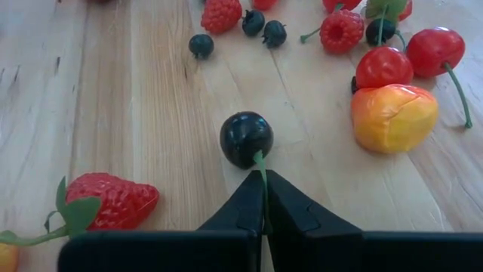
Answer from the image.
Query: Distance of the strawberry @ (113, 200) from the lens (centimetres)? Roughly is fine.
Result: The distance from the camera to the strawberry @ (113, 200) is 9 centimetres.
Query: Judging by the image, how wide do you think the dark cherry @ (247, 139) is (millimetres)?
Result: The dark cherry @ (247, 139) measures 24 millimetres across.
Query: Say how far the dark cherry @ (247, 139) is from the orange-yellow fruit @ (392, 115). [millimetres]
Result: The actual distance between the dark cherry @ (247, 139) and the orange-yellow fruit @ (392, 115) is close to 59 millimetres.
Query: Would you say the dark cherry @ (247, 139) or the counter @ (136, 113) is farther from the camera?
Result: Of the dark cherry @ (247, 139) and the counter @ (136, 113), the camera is farther from the counter.
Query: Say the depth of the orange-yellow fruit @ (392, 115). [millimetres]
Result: The estimated depth of the orange-yellow fruit @ (392, 115) from the camera is 96 millimetres.
